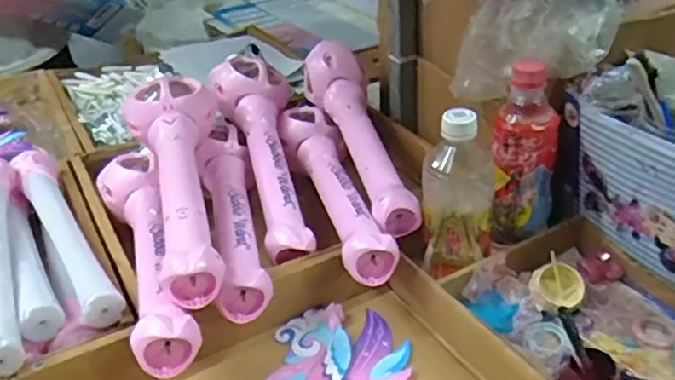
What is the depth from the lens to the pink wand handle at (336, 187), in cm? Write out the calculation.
Opposite edges: (293, 107), (384, 283)
Actual size across the line of sight: about 21.6 cm
Size in the image = sqrt((384 - 293)^2 + (283 - 107)^2) = 198 px
Focal length: about 620 px
Depth = focal length * actual size / size in the image = 620 * 21.6 / 198 = 67.6 cm
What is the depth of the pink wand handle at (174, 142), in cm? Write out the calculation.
Opposite edges: (170, 76), (180, 307)
Actual size across the line of sight: about 22.5 cm
Size in the image = sqrt((180 - 170)^2 + (307 - 76)^2) = 231 px
Depth = focal length * actual size / size in the image = 620 * 22.5 / 231 = 60.4 cm
